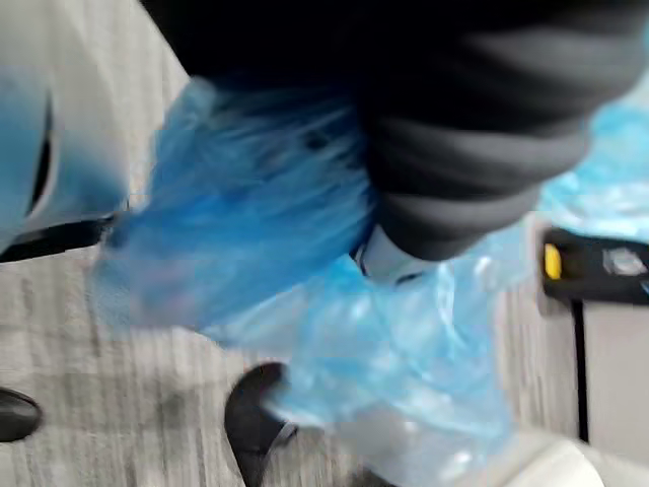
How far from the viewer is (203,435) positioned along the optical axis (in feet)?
1.96

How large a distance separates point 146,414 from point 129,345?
5.10 inches

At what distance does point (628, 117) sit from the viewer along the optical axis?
0.243 feet

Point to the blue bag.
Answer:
[304, 264]

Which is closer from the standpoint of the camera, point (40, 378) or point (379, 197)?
point (379, 197)

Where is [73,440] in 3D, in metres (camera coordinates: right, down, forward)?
(-0.418, 0.305, 0.487)

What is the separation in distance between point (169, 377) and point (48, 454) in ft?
0.63

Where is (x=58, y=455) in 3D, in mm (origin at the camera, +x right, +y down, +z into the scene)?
(-435, 322, 475)

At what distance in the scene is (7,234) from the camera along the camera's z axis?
0.13 m

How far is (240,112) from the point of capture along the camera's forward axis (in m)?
0.07

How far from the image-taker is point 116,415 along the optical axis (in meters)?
0.52

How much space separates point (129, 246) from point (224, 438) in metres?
0.68

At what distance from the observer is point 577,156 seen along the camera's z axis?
5.0cm

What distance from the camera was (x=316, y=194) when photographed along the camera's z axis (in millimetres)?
73

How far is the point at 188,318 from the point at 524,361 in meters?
1.55

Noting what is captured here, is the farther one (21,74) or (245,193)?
(21,74)

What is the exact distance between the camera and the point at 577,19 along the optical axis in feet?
0.12

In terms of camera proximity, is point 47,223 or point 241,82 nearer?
point 241,82
